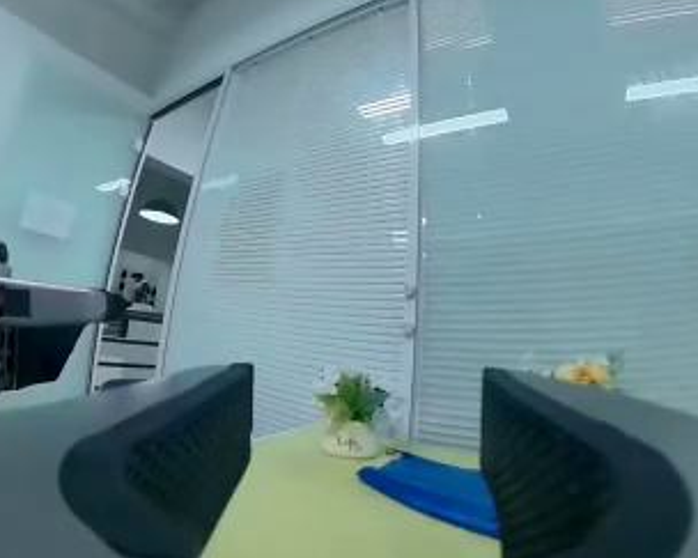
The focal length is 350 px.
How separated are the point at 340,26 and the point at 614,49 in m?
1.065

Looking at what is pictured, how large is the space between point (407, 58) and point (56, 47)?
7.184 ft

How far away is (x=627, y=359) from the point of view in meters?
0.607

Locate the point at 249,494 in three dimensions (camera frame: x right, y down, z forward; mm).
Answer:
(-150, 334, 504)

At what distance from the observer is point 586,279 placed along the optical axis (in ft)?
2.214

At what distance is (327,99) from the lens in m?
1.178

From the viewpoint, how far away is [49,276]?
163.8 centimetres

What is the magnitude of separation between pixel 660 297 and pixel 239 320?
119.2 centimetres

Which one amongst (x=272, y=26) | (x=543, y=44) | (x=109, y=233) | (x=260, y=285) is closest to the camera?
(x=543, y=44)

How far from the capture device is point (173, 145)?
6.566 ft

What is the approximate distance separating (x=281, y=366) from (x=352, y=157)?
2.281 ft

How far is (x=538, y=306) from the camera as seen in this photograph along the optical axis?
72.8cm

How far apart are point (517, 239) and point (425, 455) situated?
1.715 feet

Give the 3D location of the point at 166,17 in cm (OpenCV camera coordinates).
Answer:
(-150.4, -200.7, 208.1)

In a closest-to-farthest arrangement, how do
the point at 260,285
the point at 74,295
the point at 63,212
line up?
the point at 74,295 < the point at 260,285 < the point at 63,212

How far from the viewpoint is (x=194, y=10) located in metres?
2.123

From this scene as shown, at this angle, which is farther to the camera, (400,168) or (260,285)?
(260,285)

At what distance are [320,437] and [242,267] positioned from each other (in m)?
0.672

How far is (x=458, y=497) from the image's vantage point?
49.6cm

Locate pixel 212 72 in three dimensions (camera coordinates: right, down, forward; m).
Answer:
(-0.796, -1.139, 1.667)

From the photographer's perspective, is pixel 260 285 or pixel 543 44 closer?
pixel 543 44

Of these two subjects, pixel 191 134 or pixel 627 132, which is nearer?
pixel 627 132

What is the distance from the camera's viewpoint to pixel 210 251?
1363 millimetres
